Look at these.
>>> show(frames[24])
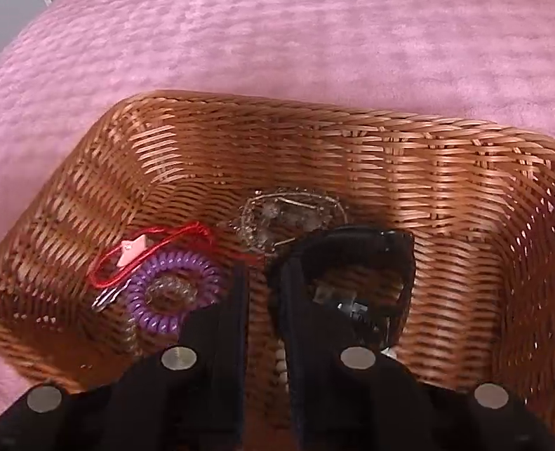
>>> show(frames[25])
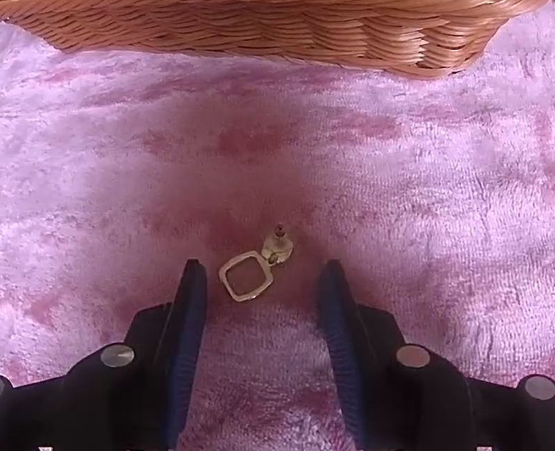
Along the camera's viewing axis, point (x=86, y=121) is 181 millimeters out.
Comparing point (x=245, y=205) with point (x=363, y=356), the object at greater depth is point (x=245, y=205).
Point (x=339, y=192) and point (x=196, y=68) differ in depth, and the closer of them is point (x=339, y=192).
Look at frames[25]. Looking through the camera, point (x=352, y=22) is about 136 millimeters away.
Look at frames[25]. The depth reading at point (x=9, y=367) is 125 millimeters.
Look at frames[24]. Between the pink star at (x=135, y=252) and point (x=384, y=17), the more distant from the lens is point (x=384, y=17).
